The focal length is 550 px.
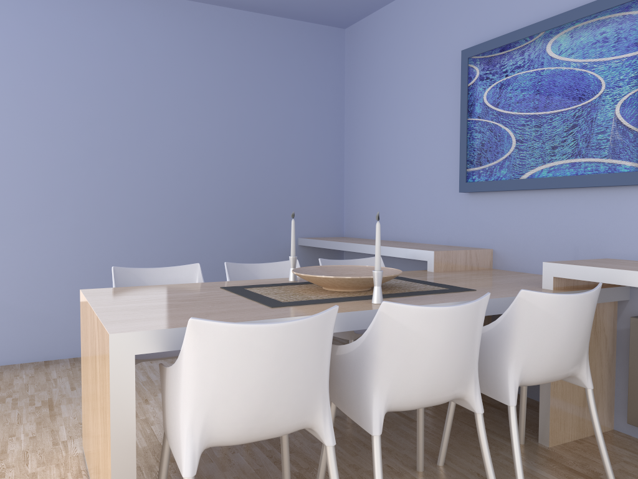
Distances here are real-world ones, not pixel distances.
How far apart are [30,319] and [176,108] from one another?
1865 mm

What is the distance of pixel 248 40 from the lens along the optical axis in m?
4.52

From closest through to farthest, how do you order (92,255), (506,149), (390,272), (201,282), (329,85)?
(390,272), (201,282), (506,149), (92,255), (329,85)

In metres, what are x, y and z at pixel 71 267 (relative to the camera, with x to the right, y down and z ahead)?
(-1.78, 0.20, 3.98)

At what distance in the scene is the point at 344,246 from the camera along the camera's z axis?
4.10 meters

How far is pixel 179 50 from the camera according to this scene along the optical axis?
14.0 ft

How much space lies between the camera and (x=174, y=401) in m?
1.54

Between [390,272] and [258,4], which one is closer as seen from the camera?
[390,272]

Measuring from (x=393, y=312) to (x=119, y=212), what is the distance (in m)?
3.00

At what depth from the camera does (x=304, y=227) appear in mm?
4833

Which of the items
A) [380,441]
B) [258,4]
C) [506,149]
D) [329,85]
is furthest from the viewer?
[329,85]

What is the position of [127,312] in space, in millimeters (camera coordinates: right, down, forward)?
(-651, 249, 1879)

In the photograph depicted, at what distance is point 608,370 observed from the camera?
268 cm

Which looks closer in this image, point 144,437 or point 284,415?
point 284,415

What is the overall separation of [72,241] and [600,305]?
3.41 meters

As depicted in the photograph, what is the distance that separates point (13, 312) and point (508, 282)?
3.25m

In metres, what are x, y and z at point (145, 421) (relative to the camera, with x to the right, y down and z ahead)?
(-0.88, 0.92, 2.80)

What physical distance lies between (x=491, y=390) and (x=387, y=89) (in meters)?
2.89

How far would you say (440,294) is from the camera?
2324mm

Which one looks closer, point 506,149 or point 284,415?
point 284,415

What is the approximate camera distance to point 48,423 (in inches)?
109

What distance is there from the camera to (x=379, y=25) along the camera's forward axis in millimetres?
4461

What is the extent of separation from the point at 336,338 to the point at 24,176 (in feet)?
8.74
